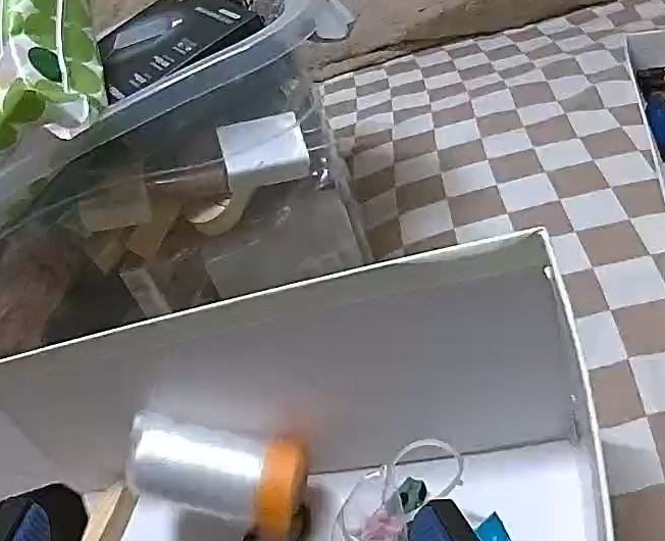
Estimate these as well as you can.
I'd like the distance from the camera to pixel [100, 130].
Answer: ~29.1 cm
How far away does pixel [267, 48] sit from the point where this was shot?
Answer: ~29.0 cm
how far away is pixel [544, 203] from the camera in this shot
Answer: ~43.0 cm
Now determine: pixel [216, 540] or pixel [573, 20], which is farther from the camera?
Answer: Pixel [573, 20]
Tell me the distance from the viewpoint to pixel [547, 320].
Answer: ~23.7 cm
quick q: pixel [396, 57] under 30 cm from the cam?
Answer: No
